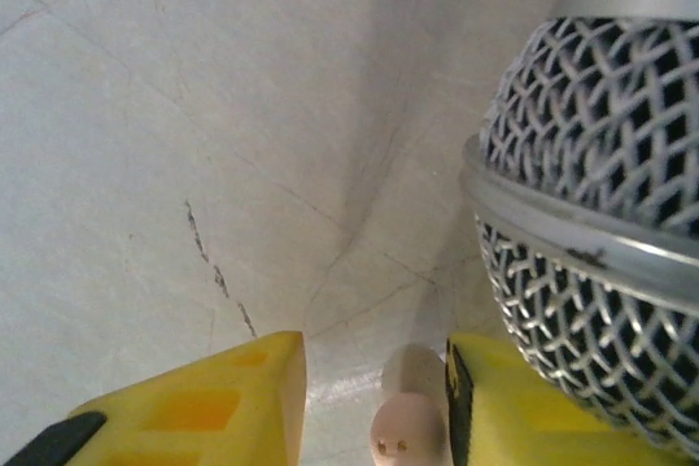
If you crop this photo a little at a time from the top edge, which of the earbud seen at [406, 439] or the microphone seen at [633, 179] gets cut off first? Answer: The microphone
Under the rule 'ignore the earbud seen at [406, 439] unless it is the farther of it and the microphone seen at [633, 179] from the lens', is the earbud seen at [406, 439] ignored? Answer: No
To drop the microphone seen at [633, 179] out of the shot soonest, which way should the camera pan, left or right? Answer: Left
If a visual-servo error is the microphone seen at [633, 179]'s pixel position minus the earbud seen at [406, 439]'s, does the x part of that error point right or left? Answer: Right
